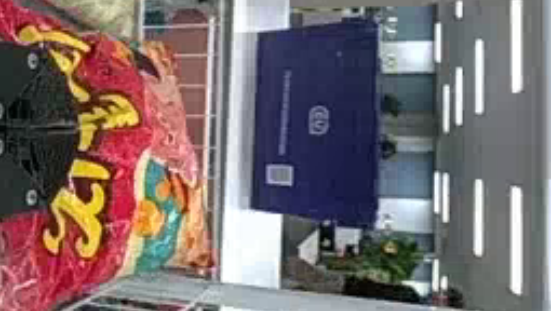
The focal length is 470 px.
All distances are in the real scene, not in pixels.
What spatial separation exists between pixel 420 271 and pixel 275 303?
901.2 cm

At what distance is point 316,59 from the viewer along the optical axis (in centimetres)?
123.9

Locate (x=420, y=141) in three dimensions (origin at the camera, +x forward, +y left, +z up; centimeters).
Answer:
(867.5, -257.1, 27.0)

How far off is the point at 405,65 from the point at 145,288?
874.4 cm

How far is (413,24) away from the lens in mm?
8497

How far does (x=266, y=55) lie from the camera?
128.6 centimetres

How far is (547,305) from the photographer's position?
13.58 inches

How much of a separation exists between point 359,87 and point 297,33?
23.0cm

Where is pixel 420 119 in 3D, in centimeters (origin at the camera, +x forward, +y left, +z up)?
(864.4, -257.1, 65.8)

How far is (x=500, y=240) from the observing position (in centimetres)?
594.2

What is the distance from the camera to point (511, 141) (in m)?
5.436

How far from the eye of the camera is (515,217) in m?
5.441

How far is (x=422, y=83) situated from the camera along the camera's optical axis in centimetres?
859.4

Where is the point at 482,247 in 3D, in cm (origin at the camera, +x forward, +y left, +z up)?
(660.9, -275.3, -121.6)

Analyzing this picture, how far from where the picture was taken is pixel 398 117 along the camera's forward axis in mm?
8772
